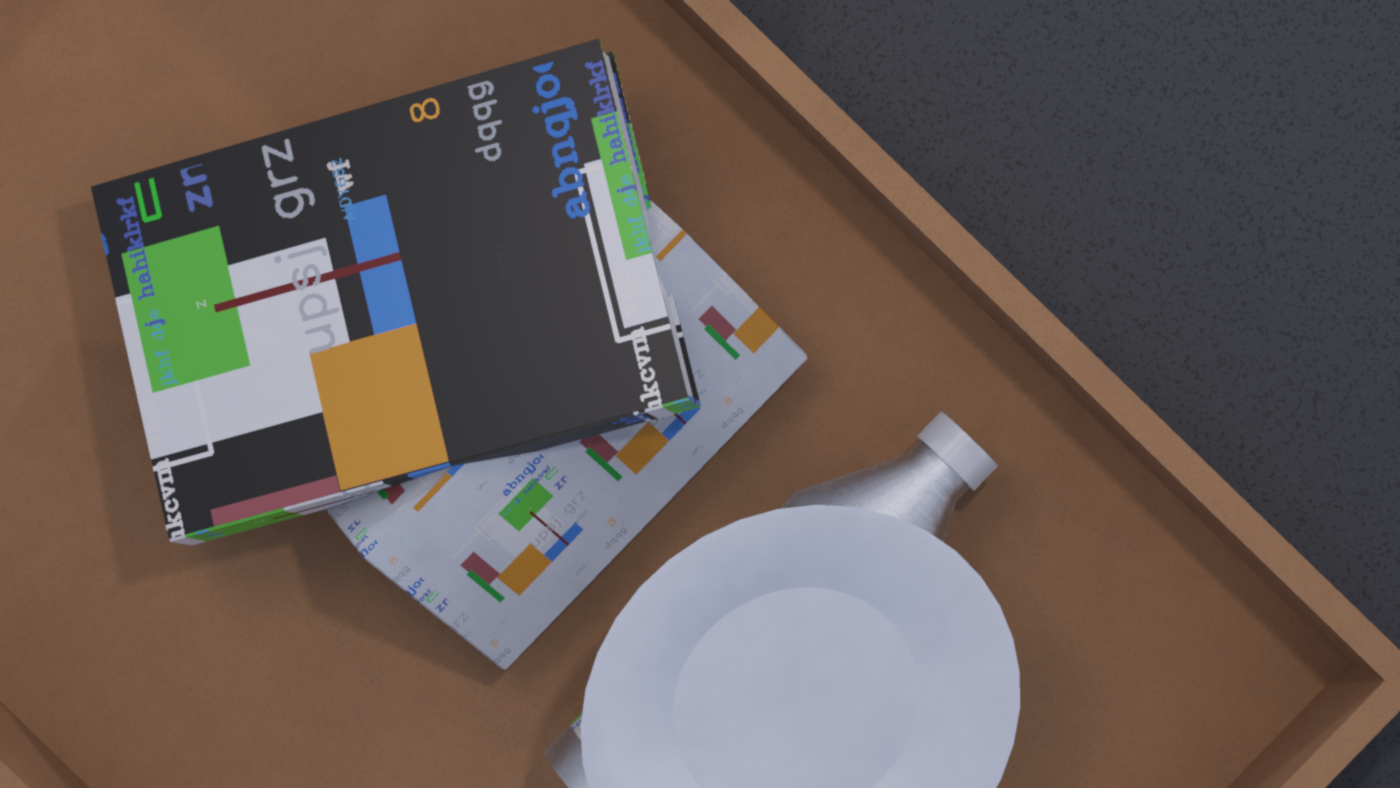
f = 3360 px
Between the book at (393, 294) and point (415, 62), what's the distance, in feet?
0.4 feet
the depth at point (440, 181), in feet?
4.0 feet
What distance separates the book at (393, 294) from the camera, in feet?
4.0 feet
From this vantage point, how far off is point (160, 197), in feet?
4.1 feet
